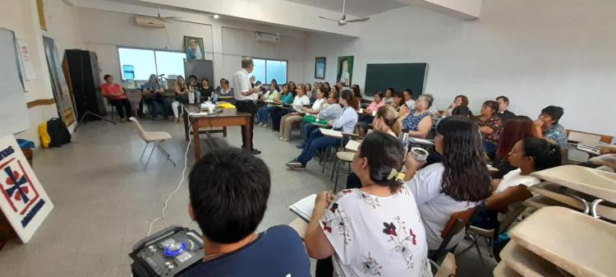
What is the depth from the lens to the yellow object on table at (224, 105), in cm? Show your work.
Opposite edges: (216, 105), (235, 106)
Physical size across the line of sight: about 34.9 cm
Size in pixels = sqrt((235 - 216)^2 + (106 - 105)^2) = 19 px
Focal length: about 250 px
Depth = focal length * physical size / size in pixels = 250 * 34.9 / 19 = 459.2 cm
